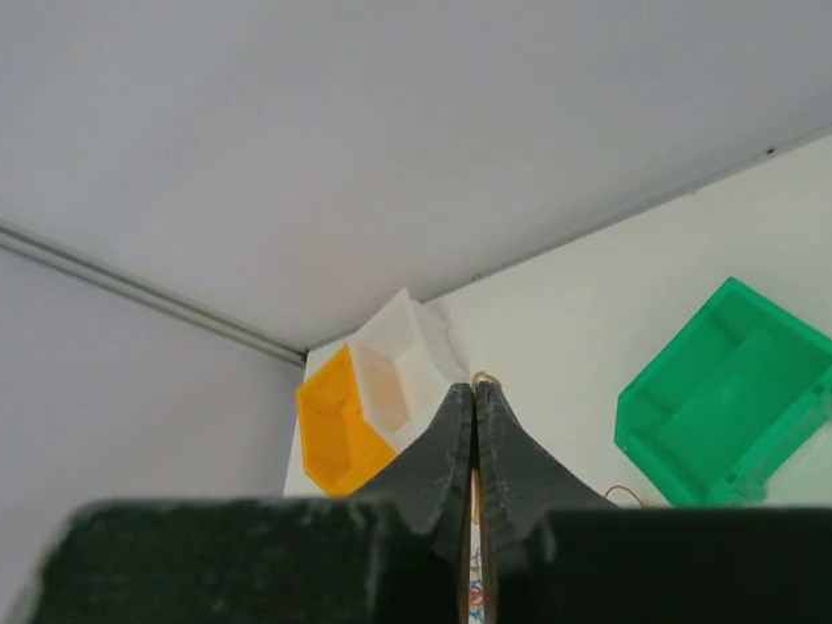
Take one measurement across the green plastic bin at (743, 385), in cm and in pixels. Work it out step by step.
Actual span ≈ 17.9 cm
Opposite edges: (657, 486), (806, 326)
Span in the image = sqrt((806 - 657)^2 + (486 - 326)^2) = 219 px
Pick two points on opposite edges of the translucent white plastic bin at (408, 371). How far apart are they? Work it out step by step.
Actual span ≈ 16.1 cm
Opposite edges: (362, 409), (447, 324)
Span in the image = sqrt((447 - 362)^2 + (409 - 324)^2) = 120 px
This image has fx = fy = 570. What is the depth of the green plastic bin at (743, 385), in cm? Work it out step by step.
Depth = focal length * actual span / span in the image = 570 * 17.9 / 219 = 46.6 cm
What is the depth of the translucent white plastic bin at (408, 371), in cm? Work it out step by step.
Depth = focal length * actual span / span in the image = 570 * 16.1 / 120 = 76.5 cm
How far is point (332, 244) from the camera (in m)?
0.767
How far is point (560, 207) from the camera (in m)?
0.692
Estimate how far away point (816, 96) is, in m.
0.549
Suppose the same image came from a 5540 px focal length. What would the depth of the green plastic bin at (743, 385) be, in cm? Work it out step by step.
Depth = focal length * actual span / span in the image = 5540 * 17.9 / 219 = 452.8 cm
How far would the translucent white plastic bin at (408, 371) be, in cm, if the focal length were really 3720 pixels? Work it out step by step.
Depth = focal length * actual span / span in the image = 3720 * 16.1 / 120 = 499.1 cm
